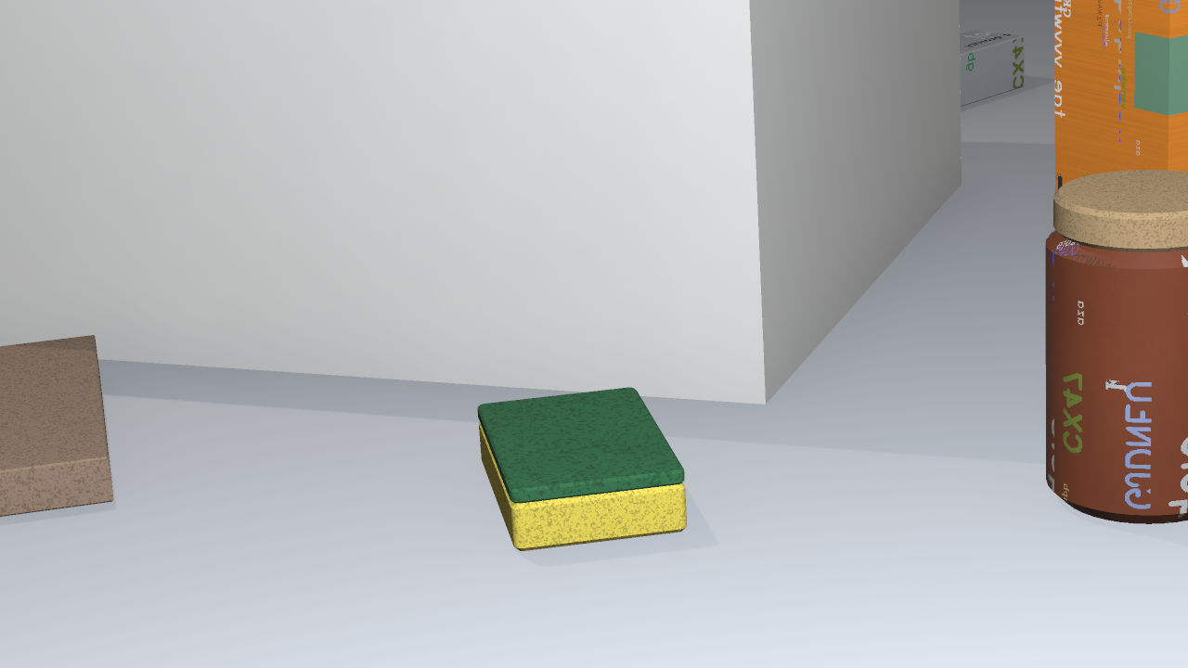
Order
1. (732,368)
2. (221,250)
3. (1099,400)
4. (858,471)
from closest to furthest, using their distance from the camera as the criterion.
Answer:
(1099,400) < (858,471) < (732,368) < (221,250)

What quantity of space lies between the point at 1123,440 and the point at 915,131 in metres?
0.44

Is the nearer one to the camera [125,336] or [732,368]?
[732,368]

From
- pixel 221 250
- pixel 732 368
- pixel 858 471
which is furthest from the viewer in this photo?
pixel 221 250

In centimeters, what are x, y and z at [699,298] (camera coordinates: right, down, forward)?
(4.7, -1.6, 107.6)

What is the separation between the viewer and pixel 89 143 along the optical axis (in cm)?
116.8

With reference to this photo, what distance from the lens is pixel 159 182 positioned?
1160 millimetres

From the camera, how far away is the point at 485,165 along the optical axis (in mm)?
1094

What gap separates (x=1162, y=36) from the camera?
958mm

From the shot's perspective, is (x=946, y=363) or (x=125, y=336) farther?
(x=125, y=336)

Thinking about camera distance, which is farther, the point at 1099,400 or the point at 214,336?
the point at 214,336

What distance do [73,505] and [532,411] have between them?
19.6 centimetres

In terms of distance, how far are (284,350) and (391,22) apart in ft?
0.58

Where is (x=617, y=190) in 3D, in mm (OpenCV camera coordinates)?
(11, -64, 1074)

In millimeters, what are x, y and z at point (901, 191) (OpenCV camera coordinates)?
(166, -77, 1296)

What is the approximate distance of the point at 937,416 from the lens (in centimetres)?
105.3

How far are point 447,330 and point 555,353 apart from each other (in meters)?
0.06

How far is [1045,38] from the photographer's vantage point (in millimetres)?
1839

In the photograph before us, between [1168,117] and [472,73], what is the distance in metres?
0.31

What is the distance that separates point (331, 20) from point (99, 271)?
0.19 meters

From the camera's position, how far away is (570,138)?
1075mm

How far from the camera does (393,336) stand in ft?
3.74

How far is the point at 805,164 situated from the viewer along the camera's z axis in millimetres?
1119
